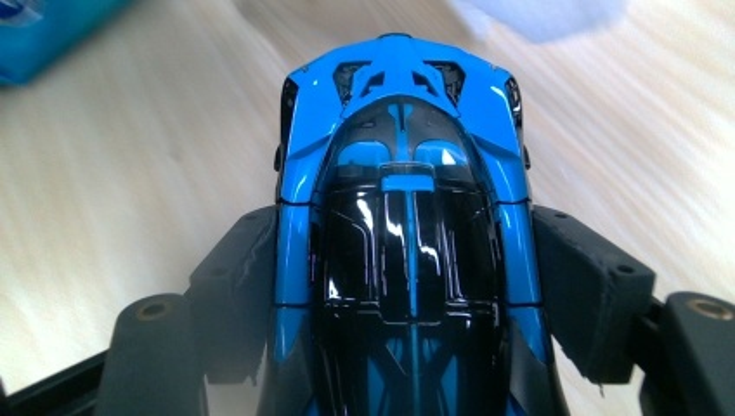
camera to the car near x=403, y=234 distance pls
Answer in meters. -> 0.070
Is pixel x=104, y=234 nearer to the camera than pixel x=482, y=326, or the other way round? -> pixel x=482, y=326
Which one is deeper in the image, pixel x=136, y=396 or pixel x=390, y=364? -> pixel x=390, y=364
